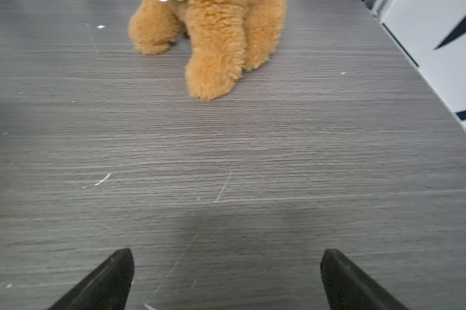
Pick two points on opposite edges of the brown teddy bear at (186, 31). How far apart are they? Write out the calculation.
Real size ≈ 16.8 cm
Edge pixels: (129, 31), (281, 31)
Apparent size = 281 − 129 = 152 px
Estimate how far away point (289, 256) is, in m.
0.13
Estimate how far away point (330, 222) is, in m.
0.15
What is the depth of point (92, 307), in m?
0.07
